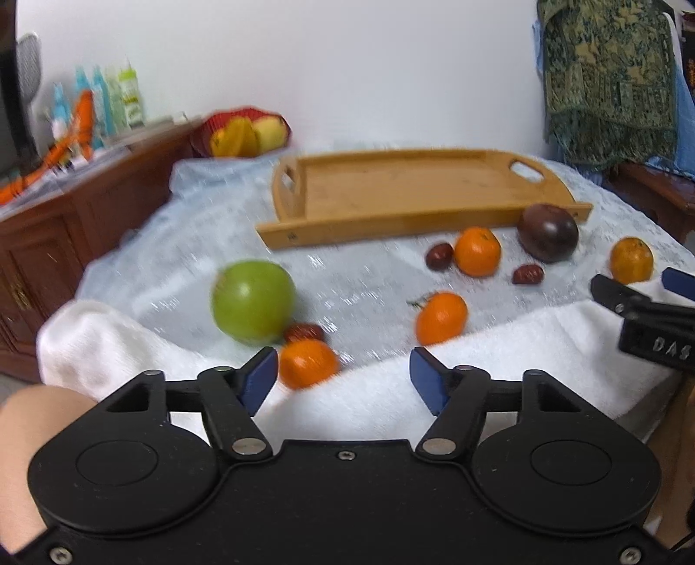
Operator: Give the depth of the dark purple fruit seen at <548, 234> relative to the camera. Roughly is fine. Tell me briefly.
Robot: I'd estimate 25 centimetres.
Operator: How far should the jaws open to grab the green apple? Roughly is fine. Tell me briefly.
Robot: Looks like 5 centimetres.
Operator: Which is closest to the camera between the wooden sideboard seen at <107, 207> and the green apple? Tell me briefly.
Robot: That would be the green apple.
